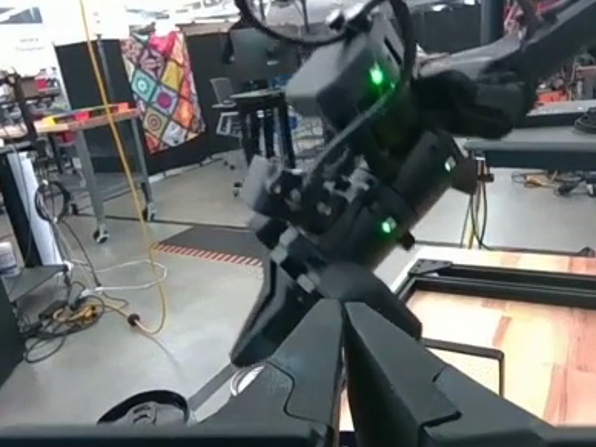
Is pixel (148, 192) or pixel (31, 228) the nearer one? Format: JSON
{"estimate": "pixel (31, 228)"}
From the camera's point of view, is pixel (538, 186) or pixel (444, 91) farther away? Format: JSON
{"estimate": "pixel (538, 186)"}
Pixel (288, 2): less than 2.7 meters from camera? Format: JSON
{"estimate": false}
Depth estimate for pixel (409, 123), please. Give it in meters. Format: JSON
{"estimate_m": 0.31}
